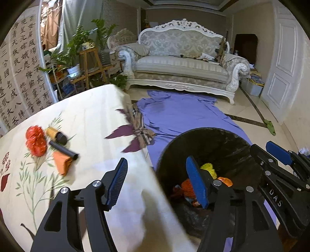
The wooden stand at x=90, y=65 is it farther from camera than the ornate white carved sofa at x=184, y=64? (Y/N)
N
The tiled floor at x=249, y=110 is it farther from camera than the surface at x=178, y=47? (Y/N)
N
The surface at x=83, y=104 is it farther from camera than the surface at x=230, y=82? (Y/N)
N
The surface at x=208, y=92 is it farther from camera than the surface at x=113, y=48? (Y/N)
N
